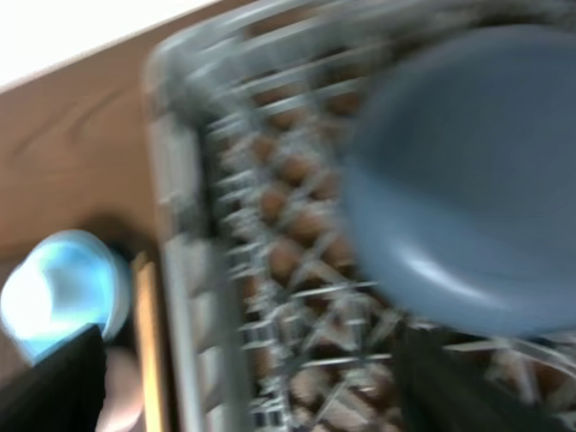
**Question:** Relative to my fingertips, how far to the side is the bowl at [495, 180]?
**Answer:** Around 5.5 in to the right.

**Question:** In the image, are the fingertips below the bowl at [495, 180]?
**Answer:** Yes.

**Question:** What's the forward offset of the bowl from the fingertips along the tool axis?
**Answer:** Close to 5.2 in.

